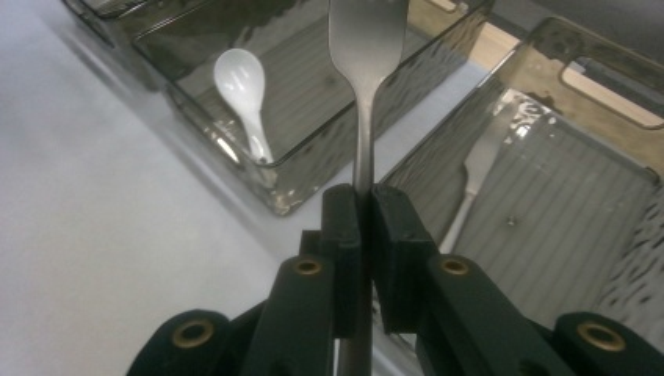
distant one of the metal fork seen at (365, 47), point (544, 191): Point (544, 191).
